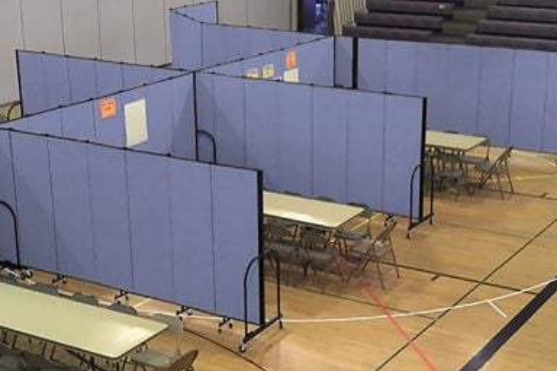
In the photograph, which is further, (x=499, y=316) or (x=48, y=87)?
(x=48, y=87)

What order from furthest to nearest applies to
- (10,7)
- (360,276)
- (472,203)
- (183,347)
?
1. (10,7)
2. (472,203)
3. (360,276)
4. (183,347)

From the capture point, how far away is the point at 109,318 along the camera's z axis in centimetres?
1007

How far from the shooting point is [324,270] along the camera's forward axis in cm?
1383

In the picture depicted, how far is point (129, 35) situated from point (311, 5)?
7.98 m

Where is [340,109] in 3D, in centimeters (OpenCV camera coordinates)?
(90, -111, 1496)

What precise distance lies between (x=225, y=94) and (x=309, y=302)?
427 cm

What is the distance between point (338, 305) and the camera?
12.7 m

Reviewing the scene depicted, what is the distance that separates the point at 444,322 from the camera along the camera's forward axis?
12.2m

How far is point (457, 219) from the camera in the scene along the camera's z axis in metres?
15.7

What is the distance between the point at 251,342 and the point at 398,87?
29.4 ft

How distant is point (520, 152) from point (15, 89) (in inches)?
425

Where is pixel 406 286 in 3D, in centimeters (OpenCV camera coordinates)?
(166, 131, 1326)

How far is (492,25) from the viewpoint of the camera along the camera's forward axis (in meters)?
25.5

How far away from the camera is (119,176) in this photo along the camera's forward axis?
12044 mm

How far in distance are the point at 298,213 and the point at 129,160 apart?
8.18 ft

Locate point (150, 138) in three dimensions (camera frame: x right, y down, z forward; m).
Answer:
(-1.90, -0.70, 15.11)

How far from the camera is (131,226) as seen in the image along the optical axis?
12.1m

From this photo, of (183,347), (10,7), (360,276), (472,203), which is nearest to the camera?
(183,347)

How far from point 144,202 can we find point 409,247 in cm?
441

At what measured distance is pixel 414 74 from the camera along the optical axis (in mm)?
19277

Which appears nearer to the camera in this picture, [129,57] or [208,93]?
[208,93]

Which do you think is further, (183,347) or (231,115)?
(231,115)
